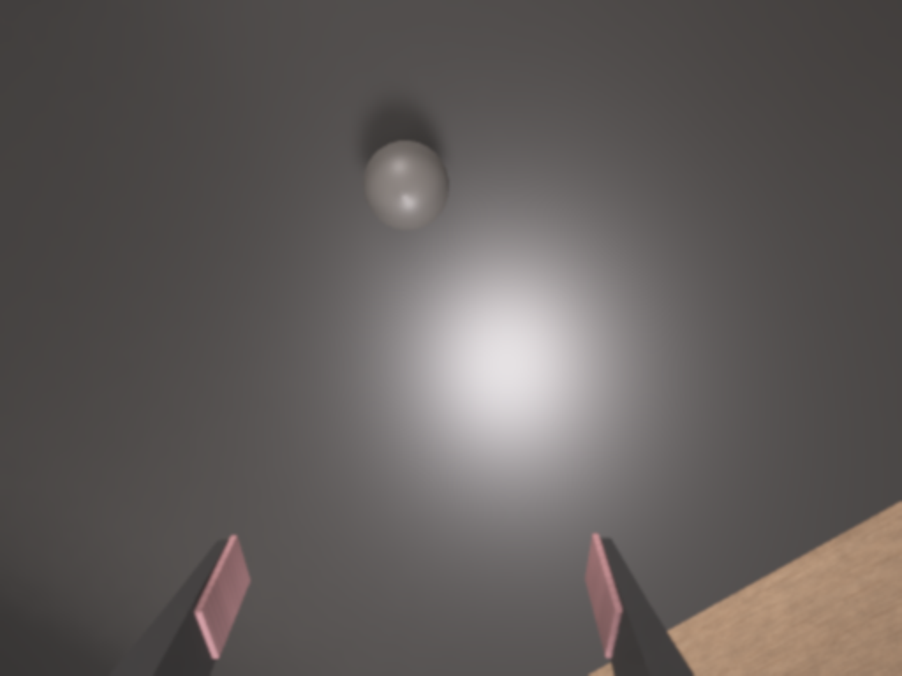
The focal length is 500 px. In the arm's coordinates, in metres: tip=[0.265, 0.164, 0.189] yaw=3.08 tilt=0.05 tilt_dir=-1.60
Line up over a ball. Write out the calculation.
Ball: at (406, 185)
Spot straight below the gripper: (443, 245)
Error right in the image ≈ -0.020 m
Error up in the image ≈ 0.051 m
Image right, in the arm's axes = (cos(yaw), sin(yaw)) = (cos(3.08), sin(3.08)) = (-0.998, 0.062)
Image up, in the arm's axes = (-sin(yaw), cos(yaw)) = (-0.062, -0.998)
Move = error right × image right + error up × image up = -0.020 × (-0.998, 0.062) + 0.051 × (-0.062, -0.998) = (0.017, -0.052) m
Target = tip + move = (0.265, 0.164) + (0.017, -0.052) = (0.282, 0.112) m
Distance to move = √(0.017² + (-0.052)²) = 0.055 m
Lined up to begin with (within 0.02 m)? 0.055 ≥ 0.02, so no
